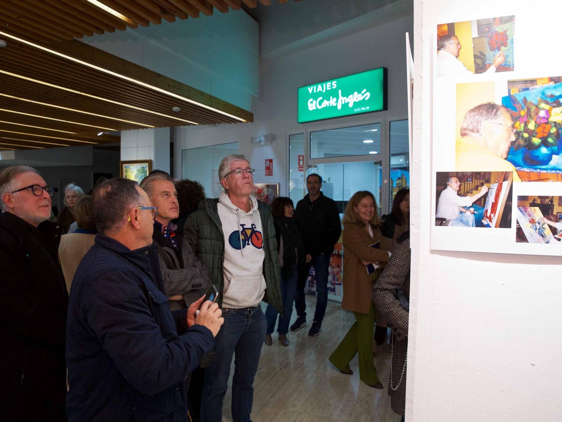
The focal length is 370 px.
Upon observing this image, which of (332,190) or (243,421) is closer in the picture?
(243,421)

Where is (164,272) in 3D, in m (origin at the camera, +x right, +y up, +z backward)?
(-0.57, -0.30, -1.84)

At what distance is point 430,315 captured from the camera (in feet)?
3.24

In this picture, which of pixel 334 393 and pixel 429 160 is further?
pixel 334 393

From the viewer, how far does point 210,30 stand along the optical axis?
6.34 meters

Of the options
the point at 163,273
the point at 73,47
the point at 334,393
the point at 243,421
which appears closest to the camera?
the point at 163,273

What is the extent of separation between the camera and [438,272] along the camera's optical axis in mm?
976

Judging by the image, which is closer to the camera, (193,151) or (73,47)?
(73,47)

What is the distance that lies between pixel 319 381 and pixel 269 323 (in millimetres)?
950

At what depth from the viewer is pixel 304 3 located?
6.66m

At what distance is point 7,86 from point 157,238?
16.0 feet

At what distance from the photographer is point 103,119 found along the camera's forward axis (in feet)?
24.5

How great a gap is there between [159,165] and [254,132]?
2.59 meters

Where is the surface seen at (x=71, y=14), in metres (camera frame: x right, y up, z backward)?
(-1.95, 1.83, -3.49)

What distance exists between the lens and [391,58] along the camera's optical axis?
559 cm

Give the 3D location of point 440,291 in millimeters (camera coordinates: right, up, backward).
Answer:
(421, -213, -977)

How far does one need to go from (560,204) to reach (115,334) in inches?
47.7

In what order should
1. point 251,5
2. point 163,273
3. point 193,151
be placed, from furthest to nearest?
point 193,151, point 251,5, point 163,273

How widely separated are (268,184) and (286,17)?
123 inches

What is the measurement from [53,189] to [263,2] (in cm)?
232

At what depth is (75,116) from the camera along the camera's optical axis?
709 cm

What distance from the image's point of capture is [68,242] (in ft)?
7.19

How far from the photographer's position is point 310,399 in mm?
2880
